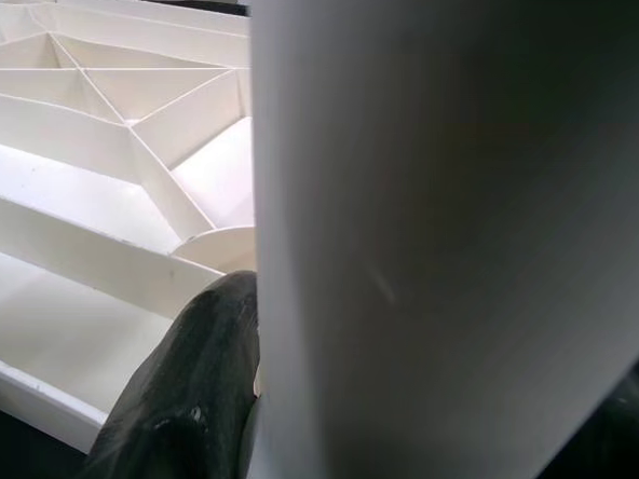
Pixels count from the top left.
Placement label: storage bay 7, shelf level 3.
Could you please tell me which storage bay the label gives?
The label gives storage bay 7.
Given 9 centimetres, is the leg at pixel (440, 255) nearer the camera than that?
Yes.
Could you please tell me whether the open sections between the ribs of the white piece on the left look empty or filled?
The visible sections between the ribs look empty.
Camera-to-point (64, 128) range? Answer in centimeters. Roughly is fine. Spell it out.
Twenty-three centimetres.
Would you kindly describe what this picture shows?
A large, smooth grey-white object fills much of the view close to the camera, with a dark gripper finger beside it and a pale ribbed piece behind it on the left.
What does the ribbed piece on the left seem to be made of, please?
It seems to be made of white moulded plastic.
